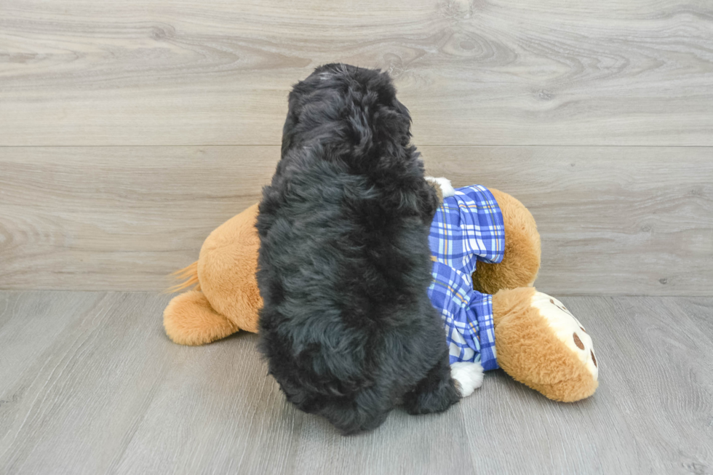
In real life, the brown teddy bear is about 14.6 inches long.
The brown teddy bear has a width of 7.6 inches.
